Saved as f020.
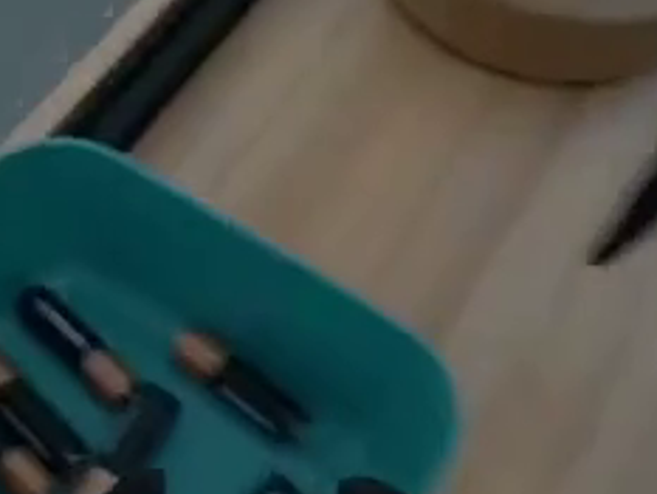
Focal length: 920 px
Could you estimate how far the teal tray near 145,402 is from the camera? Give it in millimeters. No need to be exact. approx. 275 mm
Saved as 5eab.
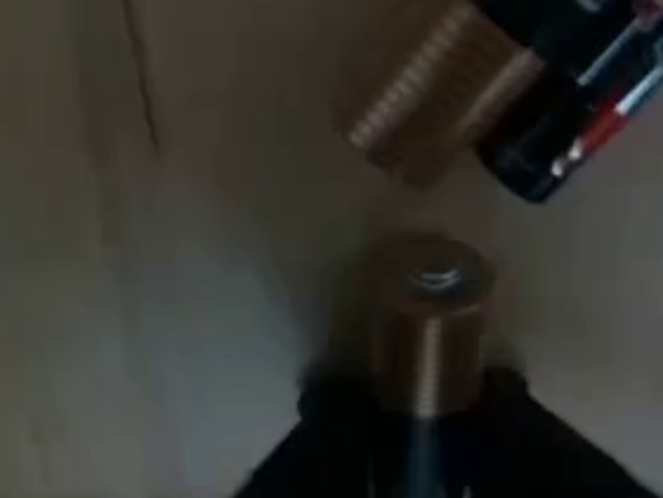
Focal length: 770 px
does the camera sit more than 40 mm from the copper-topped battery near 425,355 yep
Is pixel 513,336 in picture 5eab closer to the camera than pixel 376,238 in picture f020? yep
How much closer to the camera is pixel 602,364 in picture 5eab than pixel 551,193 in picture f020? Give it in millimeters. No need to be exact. 259 mm
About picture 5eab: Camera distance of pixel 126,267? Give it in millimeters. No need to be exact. approx. 82 mm
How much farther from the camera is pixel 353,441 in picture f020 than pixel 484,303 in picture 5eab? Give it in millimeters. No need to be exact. 203 mm
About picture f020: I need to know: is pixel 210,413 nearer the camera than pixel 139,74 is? yep
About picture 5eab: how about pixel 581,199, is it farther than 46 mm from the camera yep
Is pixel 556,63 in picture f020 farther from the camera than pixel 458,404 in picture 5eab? yep
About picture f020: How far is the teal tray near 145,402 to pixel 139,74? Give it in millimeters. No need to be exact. approx. 124 mm
